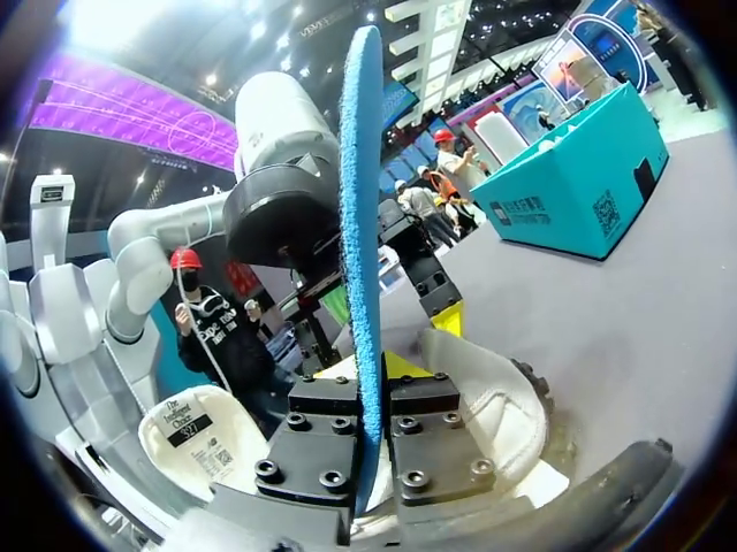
As for the blue-edged insole seen at (363,207) and the spot at (217,224), the farther away is the spot at (217,224).
Between the spot at (403,335) and the spot at (416,75), the one more in the foreground is the spot at (403,335).
Between the spot at (409,108) and the spot at (305,165), the one more in the foreground is the spot at (305,165).
